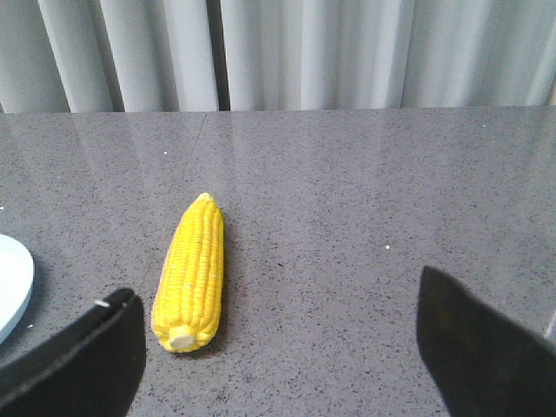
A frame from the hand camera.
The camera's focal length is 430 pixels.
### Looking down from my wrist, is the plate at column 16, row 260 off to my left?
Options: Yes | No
Yes

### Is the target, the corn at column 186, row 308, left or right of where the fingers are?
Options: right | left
left

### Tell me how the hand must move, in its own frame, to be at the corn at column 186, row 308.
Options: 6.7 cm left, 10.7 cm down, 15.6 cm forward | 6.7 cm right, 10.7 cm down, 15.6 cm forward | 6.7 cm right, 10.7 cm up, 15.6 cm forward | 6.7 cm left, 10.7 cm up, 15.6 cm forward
6.7 cm left, 10.7 cm down, 15.6 cm forward

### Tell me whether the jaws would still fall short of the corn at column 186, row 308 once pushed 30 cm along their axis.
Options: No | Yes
No

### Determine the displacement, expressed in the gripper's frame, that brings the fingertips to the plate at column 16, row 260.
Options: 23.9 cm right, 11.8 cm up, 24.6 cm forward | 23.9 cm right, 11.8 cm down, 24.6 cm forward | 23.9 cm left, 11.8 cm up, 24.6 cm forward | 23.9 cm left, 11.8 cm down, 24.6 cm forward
23.9 cm left, 11.8 cm down, 24.6 cm forward

